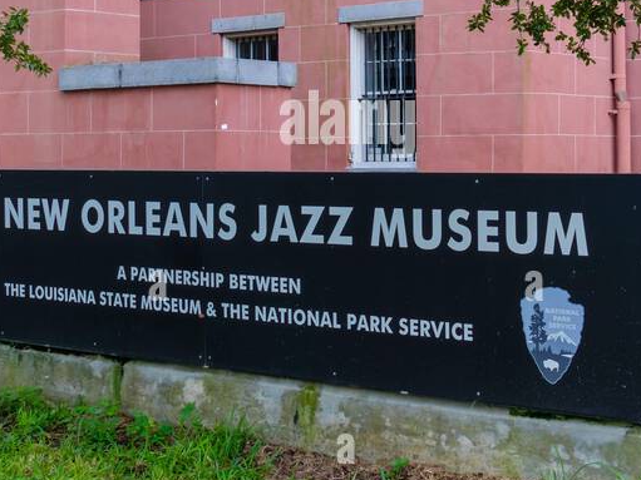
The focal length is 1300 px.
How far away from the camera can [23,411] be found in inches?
296

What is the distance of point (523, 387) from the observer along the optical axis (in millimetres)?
5661

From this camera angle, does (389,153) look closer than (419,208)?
No

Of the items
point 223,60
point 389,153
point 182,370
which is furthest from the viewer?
point 389,153

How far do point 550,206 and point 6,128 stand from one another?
419 inches

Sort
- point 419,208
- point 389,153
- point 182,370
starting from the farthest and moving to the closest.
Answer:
1. point 389,153
2. point 182,370
3. point 419,208

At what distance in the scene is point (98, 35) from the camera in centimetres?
1481

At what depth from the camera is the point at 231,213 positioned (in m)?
6.77

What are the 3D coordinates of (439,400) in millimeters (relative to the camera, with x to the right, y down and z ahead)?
(551, 739, 6009)

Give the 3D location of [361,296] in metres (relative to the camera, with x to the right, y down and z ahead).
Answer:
(0.20, 0.27, 6.23)

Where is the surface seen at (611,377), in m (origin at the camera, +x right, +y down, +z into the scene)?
(1.21, 0.57, 5.37)

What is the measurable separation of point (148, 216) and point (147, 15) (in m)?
13.6

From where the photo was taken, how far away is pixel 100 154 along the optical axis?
13877 millimetres

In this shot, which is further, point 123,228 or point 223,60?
point 223,60

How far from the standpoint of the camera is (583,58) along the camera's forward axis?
11.3m

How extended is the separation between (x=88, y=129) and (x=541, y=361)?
9.31 meters

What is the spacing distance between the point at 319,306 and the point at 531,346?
3.97ft

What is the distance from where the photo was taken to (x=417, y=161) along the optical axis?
17135 mm

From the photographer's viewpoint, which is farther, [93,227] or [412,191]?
[93,227]

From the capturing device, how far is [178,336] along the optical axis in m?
7.04

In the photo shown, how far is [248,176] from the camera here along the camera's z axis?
22.0 feet

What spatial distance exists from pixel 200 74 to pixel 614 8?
13.8 feet

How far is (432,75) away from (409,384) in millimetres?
11243
